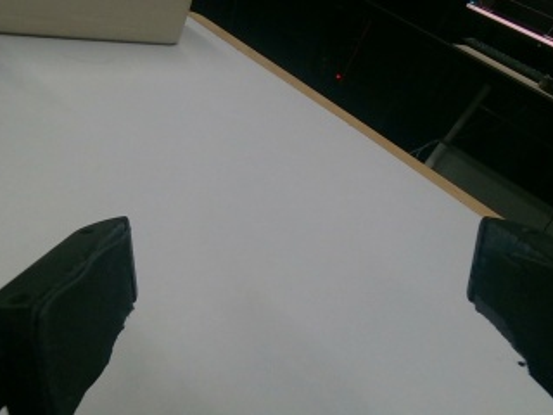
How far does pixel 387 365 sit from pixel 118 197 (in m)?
0.178

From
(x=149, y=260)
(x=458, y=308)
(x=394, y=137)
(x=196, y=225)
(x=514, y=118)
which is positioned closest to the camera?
(x=149, y=260)

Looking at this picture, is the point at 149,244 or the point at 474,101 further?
the point at 474,101

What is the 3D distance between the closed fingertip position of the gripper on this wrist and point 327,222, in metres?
0.175

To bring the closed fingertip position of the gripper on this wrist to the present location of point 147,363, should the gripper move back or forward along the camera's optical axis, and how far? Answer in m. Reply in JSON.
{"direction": "forward", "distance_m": 0.041}

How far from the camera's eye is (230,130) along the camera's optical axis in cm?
33.7

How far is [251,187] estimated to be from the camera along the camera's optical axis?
0.922 feet

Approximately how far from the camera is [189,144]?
29.3cm

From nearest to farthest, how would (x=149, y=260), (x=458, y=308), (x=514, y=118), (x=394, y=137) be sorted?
(x=149, y=260), (x=458, y=308), (x=514, y=118), (x=394, y=137)

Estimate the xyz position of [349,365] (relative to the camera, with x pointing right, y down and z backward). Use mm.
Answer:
(38, 81, -192)

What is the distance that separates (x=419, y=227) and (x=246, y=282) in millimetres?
193

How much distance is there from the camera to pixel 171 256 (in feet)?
0.661

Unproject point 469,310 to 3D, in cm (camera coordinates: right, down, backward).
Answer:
(13.7, 7.3, -26.9)

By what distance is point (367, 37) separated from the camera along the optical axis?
1.933m

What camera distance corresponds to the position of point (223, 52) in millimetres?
498

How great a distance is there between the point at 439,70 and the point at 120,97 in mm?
1570

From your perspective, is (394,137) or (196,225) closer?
(196,225)

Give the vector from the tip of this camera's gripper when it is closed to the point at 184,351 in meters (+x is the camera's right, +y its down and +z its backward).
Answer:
(-0.047, 0.057, -0.051)

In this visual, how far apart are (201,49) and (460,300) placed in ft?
1.334

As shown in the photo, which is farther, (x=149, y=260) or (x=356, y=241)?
(x=356, y=241)

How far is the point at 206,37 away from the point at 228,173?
0.326m

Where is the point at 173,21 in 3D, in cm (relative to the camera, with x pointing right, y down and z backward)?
(-11.6, -21.0, -42.1)

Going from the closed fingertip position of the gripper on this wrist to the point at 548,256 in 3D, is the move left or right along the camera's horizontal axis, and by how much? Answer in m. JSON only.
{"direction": "right", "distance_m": 0.044}

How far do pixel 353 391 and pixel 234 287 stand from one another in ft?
0.256

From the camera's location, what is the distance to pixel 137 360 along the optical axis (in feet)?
0.502

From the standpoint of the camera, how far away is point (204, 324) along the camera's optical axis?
0.585 feet

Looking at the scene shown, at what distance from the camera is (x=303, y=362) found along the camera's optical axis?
0.602 ft
